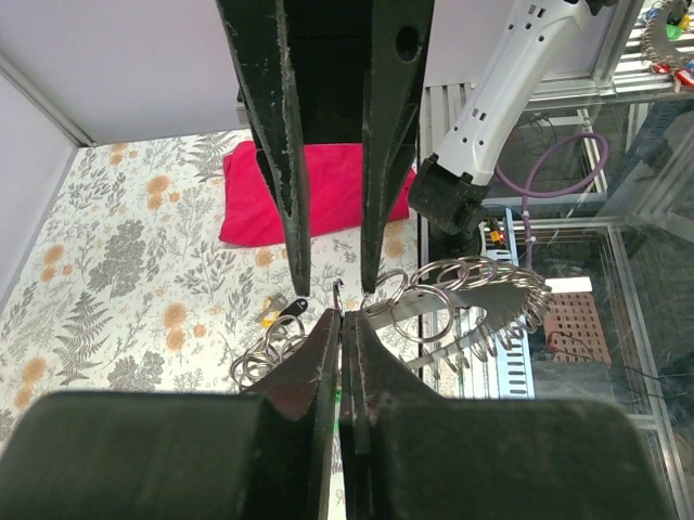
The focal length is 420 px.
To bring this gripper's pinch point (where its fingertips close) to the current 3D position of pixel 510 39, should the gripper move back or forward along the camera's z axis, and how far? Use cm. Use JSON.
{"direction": "forward", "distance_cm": 26.9}

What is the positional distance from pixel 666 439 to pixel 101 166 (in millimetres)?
1179

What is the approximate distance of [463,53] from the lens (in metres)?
0.70

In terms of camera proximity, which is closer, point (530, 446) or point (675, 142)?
point (530, 446)

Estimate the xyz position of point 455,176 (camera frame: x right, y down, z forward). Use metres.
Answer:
(0.120, -0.101, 0.475)

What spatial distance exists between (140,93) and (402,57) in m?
0.84

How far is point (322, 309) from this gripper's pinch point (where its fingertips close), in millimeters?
451

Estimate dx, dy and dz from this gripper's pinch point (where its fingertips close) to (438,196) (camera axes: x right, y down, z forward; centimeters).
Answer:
(10.7, -9.9, 34.0)

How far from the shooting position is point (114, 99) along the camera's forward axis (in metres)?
0.82

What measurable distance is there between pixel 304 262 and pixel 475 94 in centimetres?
39.3

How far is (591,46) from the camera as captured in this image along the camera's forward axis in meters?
0.66

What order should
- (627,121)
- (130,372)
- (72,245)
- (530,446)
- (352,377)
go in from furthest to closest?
(627,121), (72,245), (130,372), (352,377), (530,446)

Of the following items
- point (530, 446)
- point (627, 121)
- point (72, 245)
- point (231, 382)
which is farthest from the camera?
point (627, 121)

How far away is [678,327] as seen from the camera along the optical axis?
0.79 meters

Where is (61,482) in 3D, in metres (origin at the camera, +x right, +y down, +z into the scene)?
(-0.020, 0.015, 0.029)

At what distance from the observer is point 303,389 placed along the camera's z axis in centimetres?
7.8

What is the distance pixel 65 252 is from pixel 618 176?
1158 mm

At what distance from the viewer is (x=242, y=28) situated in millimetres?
123

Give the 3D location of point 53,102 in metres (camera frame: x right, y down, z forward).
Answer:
(-0.592, -0.327, 0.833)

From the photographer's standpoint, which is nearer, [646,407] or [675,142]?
[646,407]

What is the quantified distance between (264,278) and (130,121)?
1.677 feet

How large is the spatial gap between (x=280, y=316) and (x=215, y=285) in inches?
5.29

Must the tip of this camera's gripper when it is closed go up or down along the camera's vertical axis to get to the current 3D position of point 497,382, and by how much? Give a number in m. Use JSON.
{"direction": "down", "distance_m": 0.123}

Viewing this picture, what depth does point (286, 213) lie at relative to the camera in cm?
13.9

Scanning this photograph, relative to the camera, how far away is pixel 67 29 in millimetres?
695

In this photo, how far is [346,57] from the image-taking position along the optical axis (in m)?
0.15
